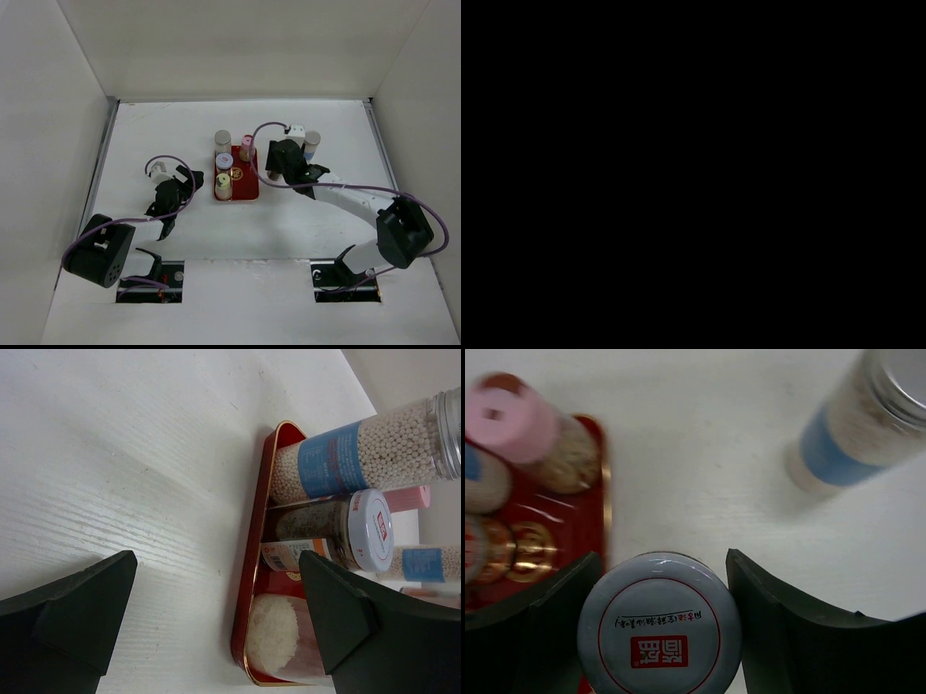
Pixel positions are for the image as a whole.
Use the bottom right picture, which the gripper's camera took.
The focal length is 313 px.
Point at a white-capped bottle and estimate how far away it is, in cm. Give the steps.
Pixel: (658, 629)
Edges: (577, 628), (740, 628)
Apparent size = 740 - 577 = 163 px
Physical size ≈ 5.3 cm
Depth = focal length · physical size / apparent size = 313 · 5.3 / 163 = 10.2 cm
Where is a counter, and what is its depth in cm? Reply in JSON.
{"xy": [696, 443], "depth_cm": 28.1}
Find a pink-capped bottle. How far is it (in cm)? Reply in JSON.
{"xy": [498, 415], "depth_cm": 18.2}
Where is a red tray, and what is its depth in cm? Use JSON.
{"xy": [581, 527], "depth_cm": 28.2}
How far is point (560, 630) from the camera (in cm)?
9.8
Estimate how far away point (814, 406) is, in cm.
27.3
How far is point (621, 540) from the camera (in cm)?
27.7
